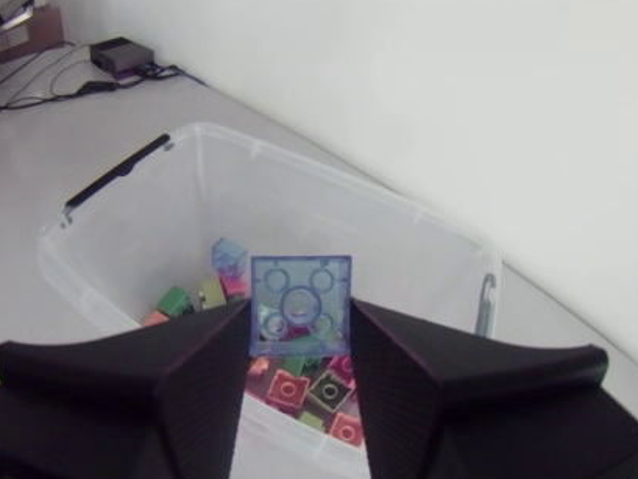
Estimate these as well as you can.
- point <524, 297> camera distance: 0.450 meters.
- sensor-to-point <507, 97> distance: 0.380 meters.
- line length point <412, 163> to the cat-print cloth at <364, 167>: Not in the image.
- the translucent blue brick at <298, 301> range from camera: 0.103 meters.
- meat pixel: Not visible.
